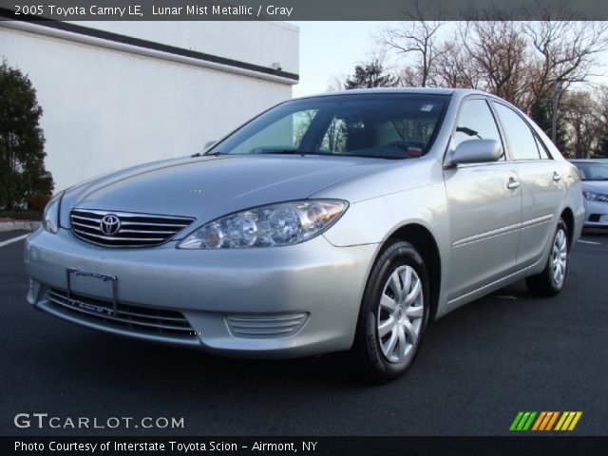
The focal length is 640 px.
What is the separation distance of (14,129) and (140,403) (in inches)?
378

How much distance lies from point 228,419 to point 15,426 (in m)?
0.90

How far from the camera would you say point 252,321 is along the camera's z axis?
2754 millimetres

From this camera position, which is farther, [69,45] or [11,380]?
[69,45]

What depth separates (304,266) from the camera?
271 centimetres

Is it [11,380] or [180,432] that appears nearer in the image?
[180,432]

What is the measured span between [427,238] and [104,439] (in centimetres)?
191

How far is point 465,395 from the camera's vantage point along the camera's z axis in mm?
3174

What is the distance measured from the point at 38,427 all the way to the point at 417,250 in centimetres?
205

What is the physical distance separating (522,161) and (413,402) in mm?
2383

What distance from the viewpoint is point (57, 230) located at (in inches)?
130

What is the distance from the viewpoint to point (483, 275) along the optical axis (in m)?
4.08

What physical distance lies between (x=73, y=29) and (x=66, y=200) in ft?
41.4

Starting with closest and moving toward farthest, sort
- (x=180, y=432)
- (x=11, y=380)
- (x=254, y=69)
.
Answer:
(x=180, y=432) < (x=11, y=380) < (x=254, y=69)

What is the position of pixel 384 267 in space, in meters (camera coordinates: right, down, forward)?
(0.39, 0.19, 3.08)

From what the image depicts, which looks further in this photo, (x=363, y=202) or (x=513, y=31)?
(x=513, y=31)

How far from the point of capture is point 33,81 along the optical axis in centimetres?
1397

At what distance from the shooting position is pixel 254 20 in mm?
20328

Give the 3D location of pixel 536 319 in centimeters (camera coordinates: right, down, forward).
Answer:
(173, 68, 476)

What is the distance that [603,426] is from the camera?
9.32 feet

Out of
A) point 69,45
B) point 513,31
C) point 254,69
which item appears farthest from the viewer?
point 513,31

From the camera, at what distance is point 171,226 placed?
2881 mm

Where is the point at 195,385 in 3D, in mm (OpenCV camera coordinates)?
(-547, 790, 3211)
